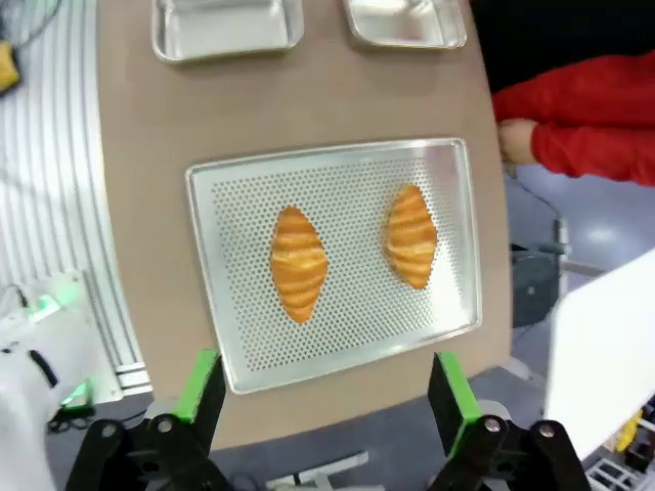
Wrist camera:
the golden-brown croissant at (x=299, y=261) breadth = 6.9 centimetres.
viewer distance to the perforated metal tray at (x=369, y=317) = 52.8 centimetres.
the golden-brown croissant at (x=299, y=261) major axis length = 14.4 centimetres.
